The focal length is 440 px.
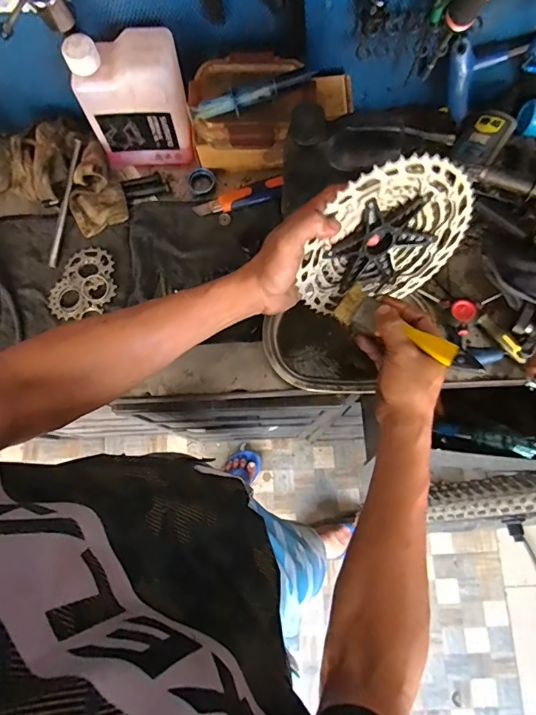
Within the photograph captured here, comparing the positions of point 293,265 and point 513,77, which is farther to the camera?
point 513,77

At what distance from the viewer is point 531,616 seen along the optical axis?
126.1cm

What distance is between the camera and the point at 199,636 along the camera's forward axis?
0.269 meters

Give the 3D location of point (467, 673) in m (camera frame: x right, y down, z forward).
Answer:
(0.549, 0.871, 1.223)

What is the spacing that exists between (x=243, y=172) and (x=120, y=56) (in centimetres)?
20.5

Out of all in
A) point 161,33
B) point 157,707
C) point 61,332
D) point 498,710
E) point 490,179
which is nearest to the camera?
point 157,707

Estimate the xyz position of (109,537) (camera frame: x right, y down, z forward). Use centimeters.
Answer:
(-10.1, 11.4, 28.1)

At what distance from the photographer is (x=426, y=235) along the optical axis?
48.5cm

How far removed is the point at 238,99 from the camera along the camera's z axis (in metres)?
0.509

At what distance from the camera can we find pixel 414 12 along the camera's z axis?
0.519 meters

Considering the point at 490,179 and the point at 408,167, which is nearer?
the point at 408,167

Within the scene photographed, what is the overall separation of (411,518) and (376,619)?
8.9 centimetres

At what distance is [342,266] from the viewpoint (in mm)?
492

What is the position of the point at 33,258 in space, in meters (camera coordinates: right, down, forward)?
(-0.326, -0.137, 0.617)

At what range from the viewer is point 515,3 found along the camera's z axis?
525mm

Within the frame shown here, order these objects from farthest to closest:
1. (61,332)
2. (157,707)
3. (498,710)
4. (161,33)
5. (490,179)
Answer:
1. (498,710)
2. (490,179)
3. (161,33)
4. (61,332)
5. (157,707)

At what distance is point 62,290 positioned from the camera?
61.2 centimetres

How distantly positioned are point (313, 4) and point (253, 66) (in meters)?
0.092

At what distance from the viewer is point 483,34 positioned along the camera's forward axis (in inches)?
21.66

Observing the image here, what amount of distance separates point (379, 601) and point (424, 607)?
4.0cm

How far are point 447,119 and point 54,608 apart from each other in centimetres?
76.7

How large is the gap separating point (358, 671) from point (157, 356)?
0.314 m

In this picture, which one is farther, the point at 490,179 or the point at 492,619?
the point at 492,619
